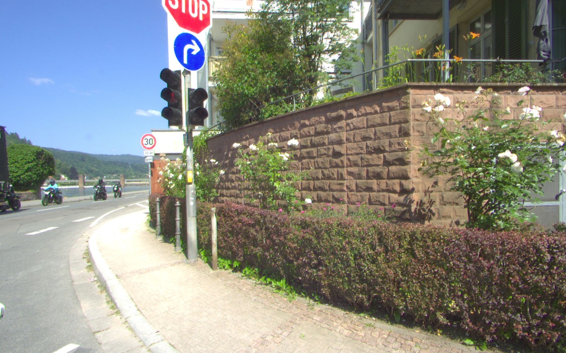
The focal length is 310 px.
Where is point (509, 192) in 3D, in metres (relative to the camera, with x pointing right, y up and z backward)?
(1.84, -0.13, -2.55)

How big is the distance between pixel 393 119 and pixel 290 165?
1.79m

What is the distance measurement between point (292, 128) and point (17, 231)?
889 cm

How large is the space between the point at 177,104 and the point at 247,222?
215 cm

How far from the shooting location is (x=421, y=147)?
4136mm

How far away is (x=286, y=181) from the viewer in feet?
19.2

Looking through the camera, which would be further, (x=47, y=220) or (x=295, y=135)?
(x=47, y=220)

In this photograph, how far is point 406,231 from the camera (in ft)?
11.5

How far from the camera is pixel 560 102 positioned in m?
4.36

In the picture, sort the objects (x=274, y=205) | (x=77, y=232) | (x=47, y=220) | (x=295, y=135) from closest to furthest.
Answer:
(x=274, y=205) → (x=295, y=135) → (x=77, y=232) → (x=47, y=220)

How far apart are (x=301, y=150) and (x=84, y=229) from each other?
7945mm

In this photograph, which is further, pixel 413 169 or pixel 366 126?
pixel 366 126

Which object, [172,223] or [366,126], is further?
[172,223]

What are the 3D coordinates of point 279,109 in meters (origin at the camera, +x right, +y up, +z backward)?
(-0.08, 1.33, -6.50)

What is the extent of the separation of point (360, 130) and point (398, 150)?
67 cm

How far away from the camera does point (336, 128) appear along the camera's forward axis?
5.01 meters

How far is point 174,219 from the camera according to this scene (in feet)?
21.3

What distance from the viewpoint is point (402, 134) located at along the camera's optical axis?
422cm

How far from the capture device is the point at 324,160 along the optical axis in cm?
522

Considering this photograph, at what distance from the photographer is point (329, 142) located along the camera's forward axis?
513 centimetres

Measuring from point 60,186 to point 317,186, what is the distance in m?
23.2

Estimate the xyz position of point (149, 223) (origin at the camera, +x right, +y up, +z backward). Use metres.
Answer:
(-4.24, -1.42, -9.87)

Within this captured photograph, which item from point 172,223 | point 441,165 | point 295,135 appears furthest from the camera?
point 172,223
